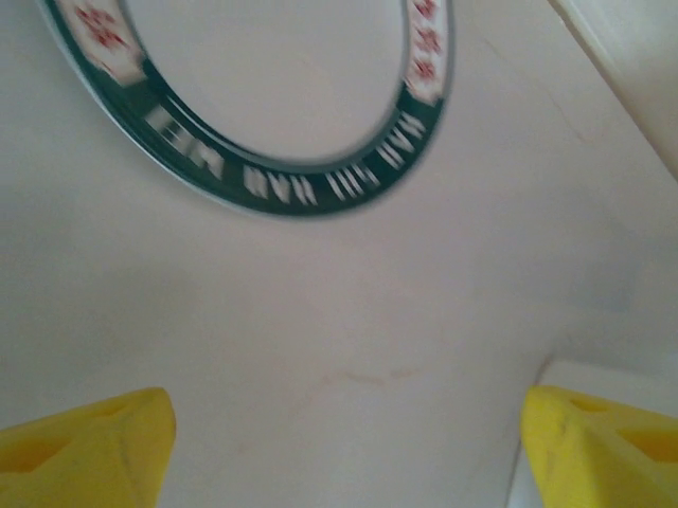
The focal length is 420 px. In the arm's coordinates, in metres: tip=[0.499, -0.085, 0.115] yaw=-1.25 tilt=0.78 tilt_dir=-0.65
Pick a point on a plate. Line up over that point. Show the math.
Plate: pixel (283, 106)
Where the gripper would land: (202, 337)
Offset right in the image: about 0.034 m
Offset up in the image: about 0.093 m
Image right, in the arm's axes = (cos(yaw), sin(yaw)) = (cos(-1.25), sin(-1.25)) = (0.315, -0.949)
Image up, in the arm's axes = (-sin(yaw), cos(yaw)) = (0.949, 0.315)
Move = offset right * image right + offset up * image up = 0.034 * (0.315, -0.949) + 0.093 * (0.949, 0.315) = (0.099, -0.003) m
Target = tip + move = (0.499, -0.085) + (0.099, -0.003) = (0.598, -0.088) m
Distance to move = sqrt(0.099^2 + (-0.003)^2) = 0.099 m
Already lined up (within 0.02 m)? 0.099 >= 0.02, so no
